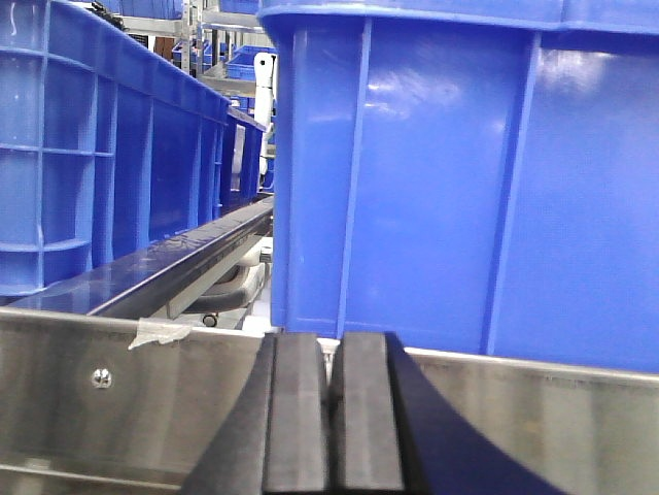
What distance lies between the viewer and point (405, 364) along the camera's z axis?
98 mm

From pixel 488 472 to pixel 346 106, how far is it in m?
0.169

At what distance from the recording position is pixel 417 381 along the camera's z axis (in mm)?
93

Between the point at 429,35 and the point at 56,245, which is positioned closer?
the point at 429,35

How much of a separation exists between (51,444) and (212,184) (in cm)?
42.0

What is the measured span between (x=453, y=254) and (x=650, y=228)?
85mm

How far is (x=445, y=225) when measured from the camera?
22.4 cm

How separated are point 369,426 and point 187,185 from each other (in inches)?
18.59

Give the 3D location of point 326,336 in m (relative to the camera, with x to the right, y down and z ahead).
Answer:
(-0.001, 0.051, 0.246)

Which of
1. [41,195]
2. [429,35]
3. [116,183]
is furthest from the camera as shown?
[116,183]

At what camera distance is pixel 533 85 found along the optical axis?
0.677ft

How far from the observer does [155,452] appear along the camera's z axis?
0.224m

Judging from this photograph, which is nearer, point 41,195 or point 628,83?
point 628,83

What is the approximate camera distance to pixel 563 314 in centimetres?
23.1

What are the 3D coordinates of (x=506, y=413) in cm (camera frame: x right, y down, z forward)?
(7.7, 7.9, 22.3)

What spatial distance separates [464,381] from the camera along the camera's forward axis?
223mm

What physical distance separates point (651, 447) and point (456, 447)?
20.5cm

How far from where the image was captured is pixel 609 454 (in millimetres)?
224

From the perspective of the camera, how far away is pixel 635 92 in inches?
8.29

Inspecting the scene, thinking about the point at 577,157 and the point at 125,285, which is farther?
the point at 125,285

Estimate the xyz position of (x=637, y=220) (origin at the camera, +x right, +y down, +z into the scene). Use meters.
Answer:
(0.134, -0.005, 0.222)

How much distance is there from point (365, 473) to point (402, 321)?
0.164 m

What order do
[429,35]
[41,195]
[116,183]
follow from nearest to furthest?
[429,35] → [41,195] → [116,183]
